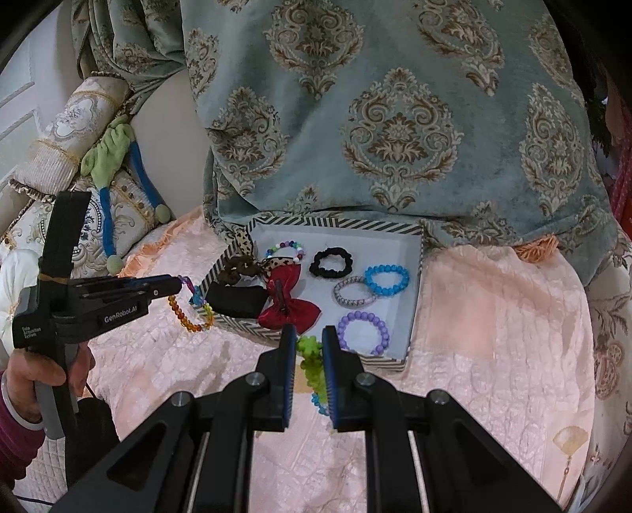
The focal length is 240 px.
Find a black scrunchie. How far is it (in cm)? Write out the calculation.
Pixel: (326, 273)
Opposite edges: (312, 263), (352, 263)
Size in the image = 352 - 312 = 40 px
Physical size ≈ 6.5 cm
Depth = focal length × physical size / size in the image = 240 × 6.5 / 40 = 39.0 cm
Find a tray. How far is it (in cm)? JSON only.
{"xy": [374, 243], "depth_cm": 39.3}
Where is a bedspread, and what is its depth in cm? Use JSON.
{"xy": [501, 334], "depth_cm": 22.6}
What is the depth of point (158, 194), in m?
0.792
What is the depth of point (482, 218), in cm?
32.6
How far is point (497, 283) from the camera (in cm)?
27.2
